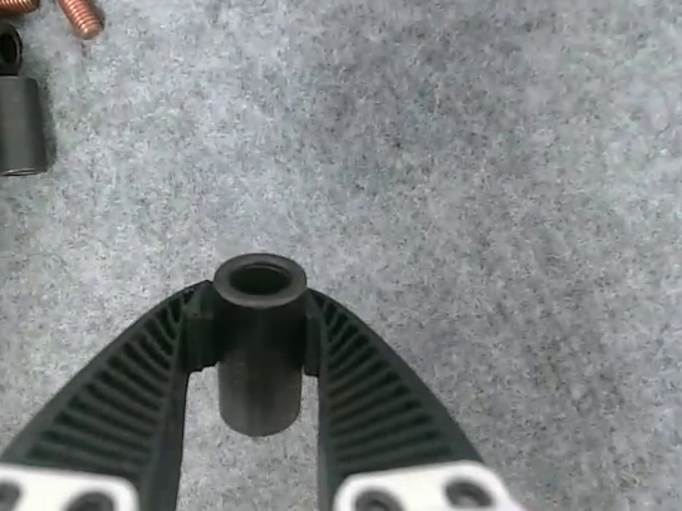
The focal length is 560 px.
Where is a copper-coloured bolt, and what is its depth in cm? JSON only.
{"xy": [72, 8], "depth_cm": 20.2}
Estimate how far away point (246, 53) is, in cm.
20.2
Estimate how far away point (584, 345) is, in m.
0.192
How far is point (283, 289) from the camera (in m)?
0.127
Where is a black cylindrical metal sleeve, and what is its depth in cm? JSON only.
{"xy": [273, 344], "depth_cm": 11.7}
